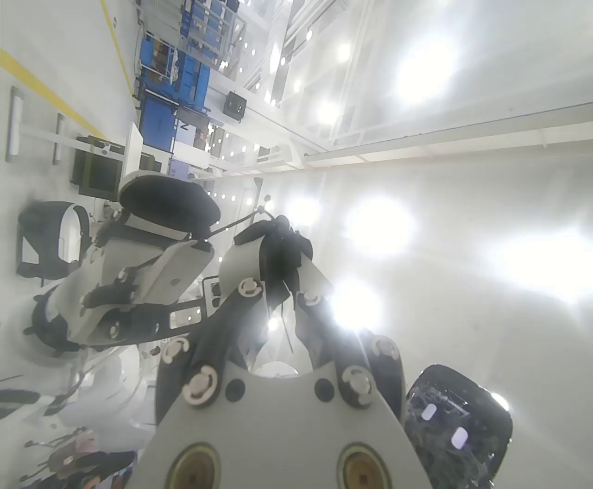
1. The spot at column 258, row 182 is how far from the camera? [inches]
The depth is 280.1 in.
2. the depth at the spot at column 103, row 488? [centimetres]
266.1 cm from the camera.
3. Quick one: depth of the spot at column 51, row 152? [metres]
I'd say 1.856 m.
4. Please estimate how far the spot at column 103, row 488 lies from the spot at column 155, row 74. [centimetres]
approx 728.6 cm
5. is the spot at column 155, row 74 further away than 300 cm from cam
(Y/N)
Y.
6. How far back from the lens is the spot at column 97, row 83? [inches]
Roughly 104.8 in from the viewpoint.
